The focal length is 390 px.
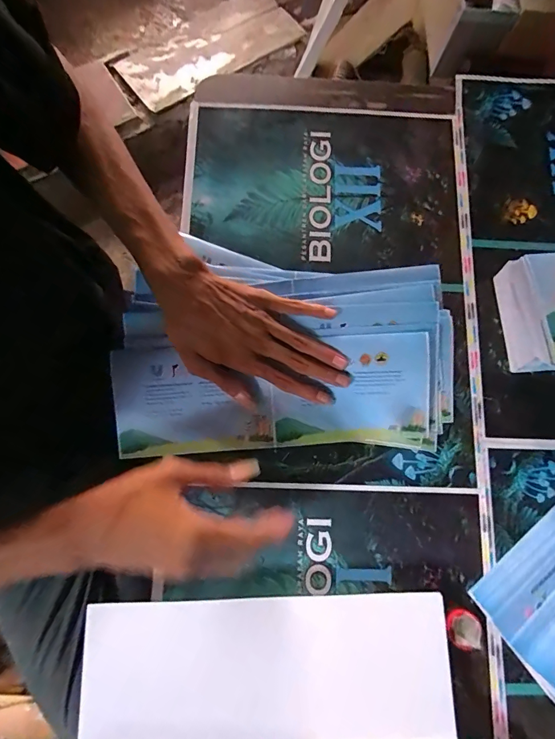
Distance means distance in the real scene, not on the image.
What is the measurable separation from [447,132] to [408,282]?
22.5 centimetres

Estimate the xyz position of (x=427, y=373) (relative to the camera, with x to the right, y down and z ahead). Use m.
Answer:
(0.146, 0.004, 0.379)

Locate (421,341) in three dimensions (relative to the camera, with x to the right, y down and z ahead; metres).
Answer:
(0.139, -0.027, 0.375)

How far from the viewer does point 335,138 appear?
461 millimetres

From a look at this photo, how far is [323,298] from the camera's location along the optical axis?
38.7 cm

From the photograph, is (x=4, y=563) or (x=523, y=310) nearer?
(x=4, y=563)

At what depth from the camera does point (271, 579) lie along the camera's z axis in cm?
36.6

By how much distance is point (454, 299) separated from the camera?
0.430 m

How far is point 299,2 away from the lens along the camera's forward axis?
1.321 m

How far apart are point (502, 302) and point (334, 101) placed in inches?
12.49

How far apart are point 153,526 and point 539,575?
0.360 meters

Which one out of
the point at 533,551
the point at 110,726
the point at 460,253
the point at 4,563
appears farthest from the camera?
the point at 460,253

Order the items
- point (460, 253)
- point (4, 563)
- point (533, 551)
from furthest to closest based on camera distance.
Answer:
point (460, 253), point (533, 551), point (4, 563)

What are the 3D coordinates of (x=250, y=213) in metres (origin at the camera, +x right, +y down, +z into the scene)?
(-0.031, -0.177, 0.440)

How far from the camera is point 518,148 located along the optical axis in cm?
47.2

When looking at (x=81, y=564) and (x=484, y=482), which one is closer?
(x=81, y=564)

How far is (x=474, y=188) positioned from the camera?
0.461 metres

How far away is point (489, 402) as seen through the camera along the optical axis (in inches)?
16.07

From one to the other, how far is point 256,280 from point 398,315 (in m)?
0.146

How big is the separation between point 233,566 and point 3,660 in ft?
3.795

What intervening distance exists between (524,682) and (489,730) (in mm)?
53

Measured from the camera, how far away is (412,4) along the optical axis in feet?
3.608

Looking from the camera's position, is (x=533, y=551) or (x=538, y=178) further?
(x=538, y=178)
